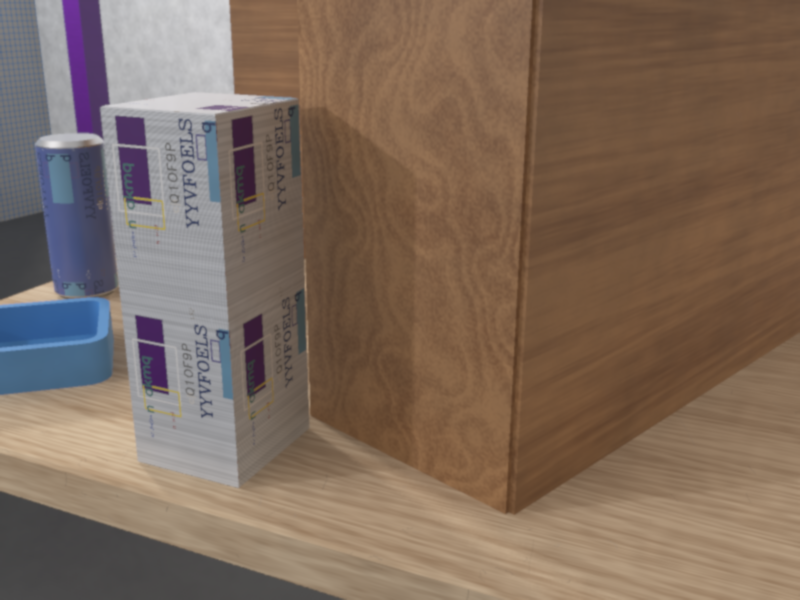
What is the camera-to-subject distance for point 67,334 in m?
0.652

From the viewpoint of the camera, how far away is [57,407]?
1.795 feet

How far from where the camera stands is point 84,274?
2.389 feet

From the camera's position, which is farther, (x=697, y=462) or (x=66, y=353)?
(x=66, y=353)

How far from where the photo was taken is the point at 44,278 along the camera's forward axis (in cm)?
349.6

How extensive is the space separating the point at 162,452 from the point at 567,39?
0.972ft

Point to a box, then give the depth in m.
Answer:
(211, 278), 0.423 m

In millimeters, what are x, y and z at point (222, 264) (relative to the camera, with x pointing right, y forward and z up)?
(-85, 417, 17)

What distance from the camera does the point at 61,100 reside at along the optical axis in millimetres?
4430

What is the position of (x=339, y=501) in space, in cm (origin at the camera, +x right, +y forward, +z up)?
(-3.1, 44.7, -10.3)

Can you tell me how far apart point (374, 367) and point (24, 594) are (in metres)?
1.459

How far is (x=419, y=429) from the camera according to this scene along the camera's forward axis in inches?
18.43

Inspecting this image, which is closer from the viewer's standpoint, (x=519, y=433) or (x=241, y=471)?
(x=519, y=433)

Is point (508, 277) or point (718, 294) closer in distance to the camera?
point (508, 277)

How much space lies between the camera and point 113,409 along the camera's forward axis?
545 millimetres

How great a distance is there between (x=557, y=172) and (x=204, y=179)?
0.534 feet

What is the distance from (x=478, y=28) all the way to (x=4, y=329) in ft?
1.434

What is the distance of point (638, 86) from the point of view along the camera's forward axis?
424mm
